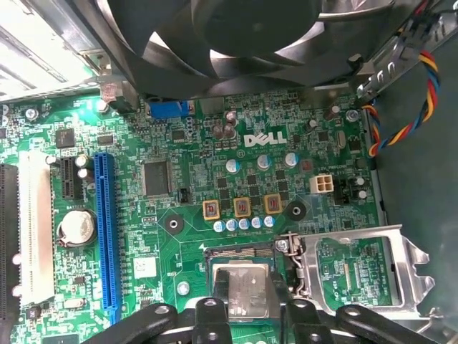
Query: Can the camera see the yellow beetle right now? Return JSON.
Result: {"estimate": false}
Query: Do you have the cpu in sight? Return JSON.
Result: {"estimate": true}
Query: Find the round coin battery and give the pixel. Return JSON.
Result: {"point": [76, 227]}
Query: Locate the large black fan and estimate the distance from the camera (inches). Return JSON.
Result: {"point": [236, 36], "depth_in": 3.4}
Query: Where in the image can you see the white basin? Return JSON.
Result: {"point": null}
